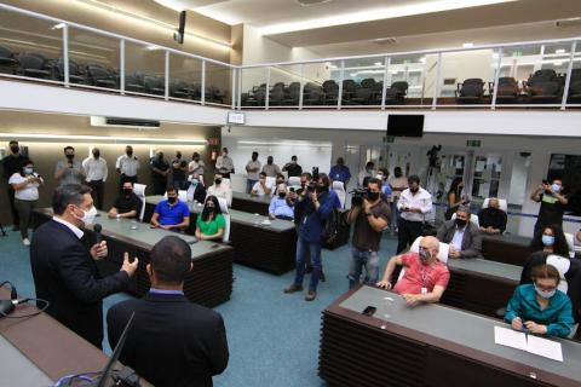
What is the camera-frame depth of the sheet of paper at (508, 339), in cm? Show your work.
Edge pixels: (493, 334), (526, 342)
Real size across the view: about 23.6 cm
Apparent size = sqrt((526 - 493)^2 + (342 - 334)^2) = 34 px
Focal length: about 360 px
Distance from the camera = focal length * real size / apparent size = 360 * 23.6 / 34 = 249.9 cm
